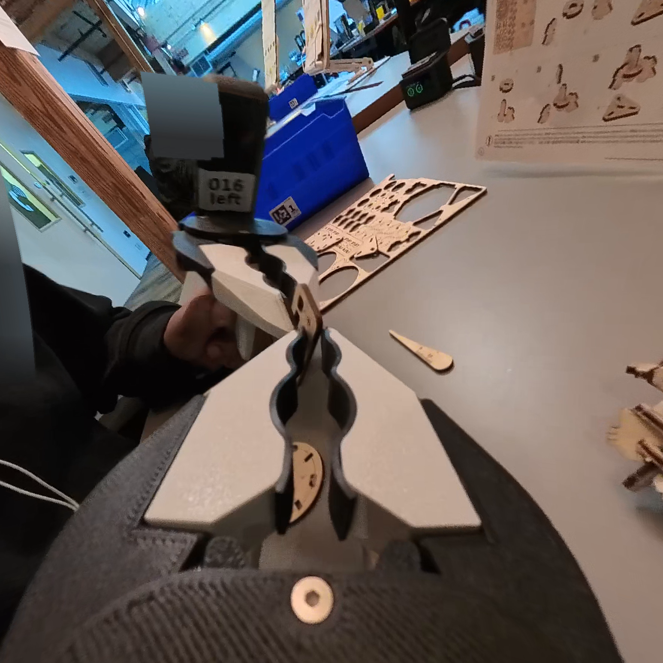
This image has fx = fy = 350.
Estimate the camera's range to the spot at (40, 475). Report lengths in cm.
23.7 centimetres
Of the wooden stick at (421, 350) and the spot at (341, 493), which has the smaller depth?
the spot at (341, 493)
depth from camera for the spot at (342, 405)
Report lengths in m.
0.101 metres
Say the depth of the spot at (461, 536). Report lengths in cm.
6.1 centimetres
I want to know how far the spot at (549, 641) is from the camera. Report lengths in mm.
44 millimetres
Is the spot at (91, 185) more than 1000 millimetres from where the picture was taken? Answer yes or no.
yes
